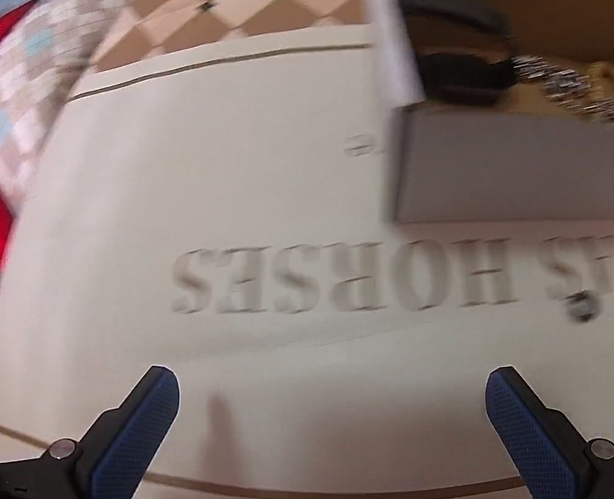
What's the camera's distance to pixel x=369, y=213? [cm] A rough figure will do. Return JSON. -> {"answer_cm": 16}
What's the camera's distance to pixel x=107, y=148? [cm] A rough figure will do. Return JSON. -> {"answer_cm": 20}
What's the camera's distance to pixel x=167, y=220? [cm] A rough figure will do. Return JSON. -> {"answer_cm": 17}
What's the camera's distance to pixel x=237, y=39? [cm] A rough figure will do. Return JSON. -> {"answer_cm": 22}
What's the camera's distance to pixel x=296, y=406? [cm] A rough figure will do. Return JSON. -> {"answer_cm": 13}
What's the camera's distance to pixel x=389, y=285? [cm] A rough figure will do. Return JSON. -> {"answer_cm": 15}
Quick check: how far is pixel x=167, y=220 from pixel x=296, y=406? [cm] A rough figure will do. Return JSON. -> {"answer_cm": 10}
